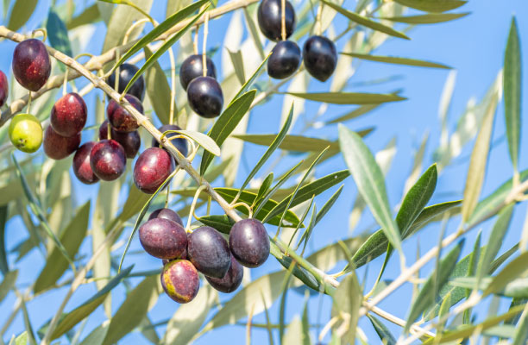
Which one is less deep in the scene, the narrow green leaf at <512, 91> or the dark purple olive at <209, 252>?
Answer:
the narrow green leaf
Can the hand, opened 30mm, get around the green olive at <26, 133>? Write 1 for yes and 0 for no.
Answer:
1
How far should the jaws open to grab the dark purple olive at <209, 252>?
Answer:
~17mm
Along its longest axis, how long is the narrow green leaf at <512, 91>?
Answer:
~54mm
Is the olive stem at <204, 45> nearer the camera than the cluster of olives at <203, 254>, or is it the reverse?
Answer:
the cluster of olives
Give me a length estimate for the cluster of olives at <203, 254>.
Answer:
~52mm
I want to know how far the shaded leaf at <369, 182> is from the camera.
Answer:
~385mm
